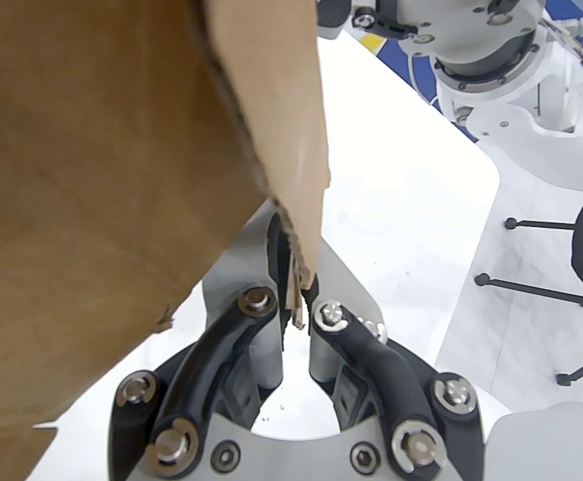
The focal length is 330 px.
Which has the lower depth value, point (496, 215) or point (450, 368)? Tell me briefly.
In the comparison between point (496, 215) and point (450, 368), the closer to the camera is point (450, 368).
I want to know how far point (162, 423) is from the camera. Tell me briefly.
Relative to the camera, point (162, 423) sits at a depth of 6.3 centimetres.
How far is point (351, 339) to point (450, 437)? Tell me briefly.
The real-world distance between point (351, 339) and point (450, 437) is approximately 2.9 centimetres.
